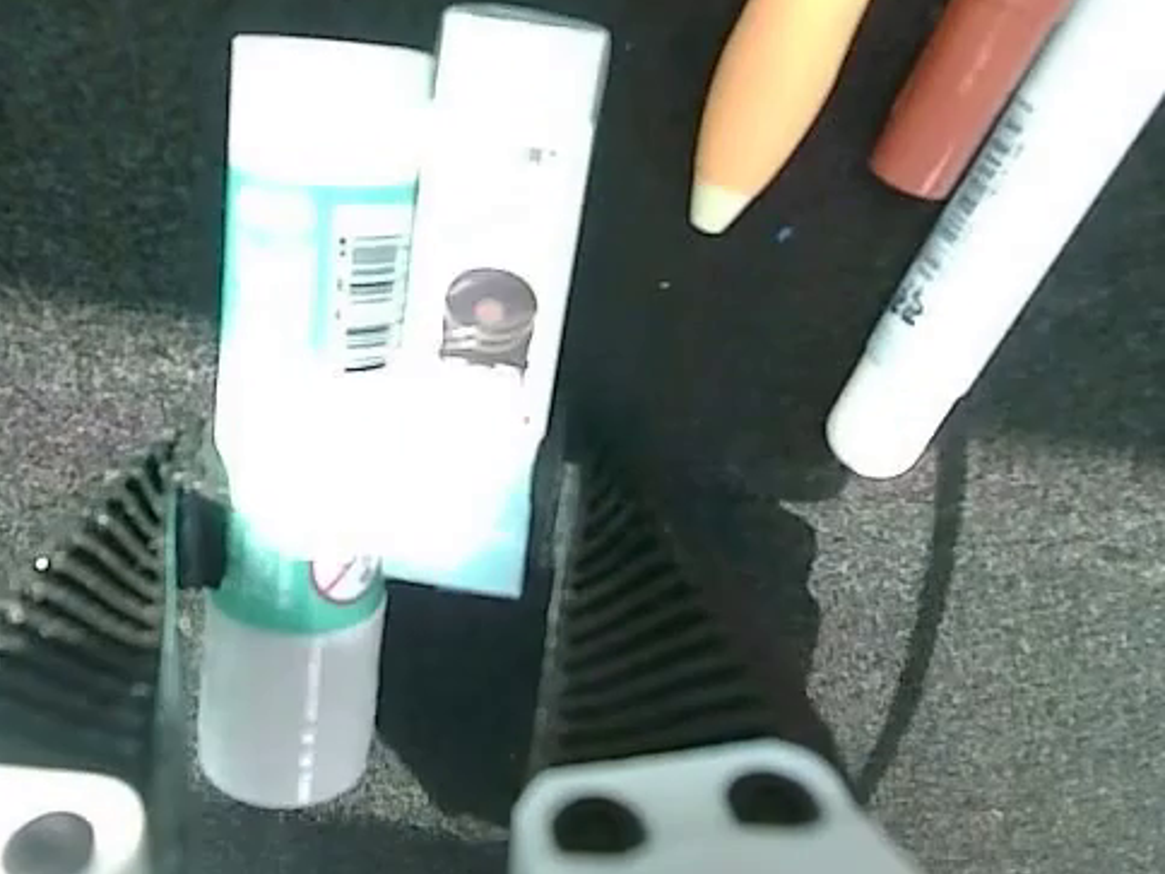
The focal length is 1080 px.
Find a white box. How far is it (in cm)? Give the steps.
Pixel: (504, 350)
Endpoints: (436, 583), (530, 11)
Apparent span = √((530 - 436)² + (583 - 11)²) = 580 px
Physical span ≈ 6.4 cm
Depth = focal length · physical span / apparent span = 1080 · 6.4 / 580 = 11.9 cm
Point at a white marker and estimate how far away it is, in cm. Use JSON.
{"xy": [1009, 229], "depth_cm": 11.5}
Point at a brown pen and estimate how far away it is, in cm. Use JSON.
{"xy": [985, 39], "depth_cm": 10.7}
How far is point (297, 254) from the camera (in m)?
0.114
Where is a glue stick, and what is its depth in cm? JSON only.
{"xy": [311, 350], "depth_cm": 11.5}
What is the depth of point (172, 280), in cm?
13.2
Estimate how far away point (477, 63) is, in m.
0.108
